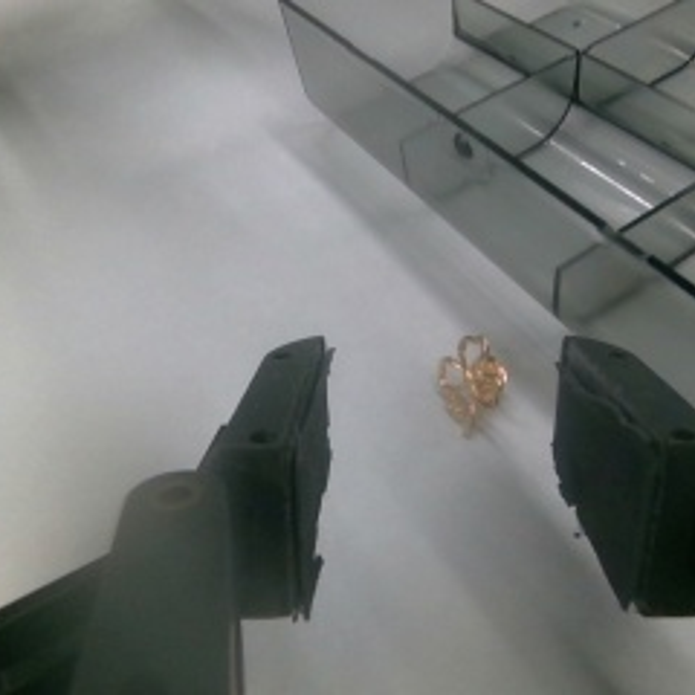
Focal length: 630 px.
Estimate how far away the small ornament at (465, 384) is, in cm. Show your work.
Actual span: about 1.5 cm
Edges: (447, 403), (494, 356)
Span in pixels = sqrt((494 - 447)^2 + (403 - 356)^2) = 66 px
Depth = focal length * actual span / span in pixels = 630 * 1.5 / 66 = 14.3 cm
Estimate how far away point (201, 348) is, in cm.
16.3
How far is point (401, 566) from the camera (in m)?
0.12
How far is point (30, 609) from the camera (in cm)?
6.1
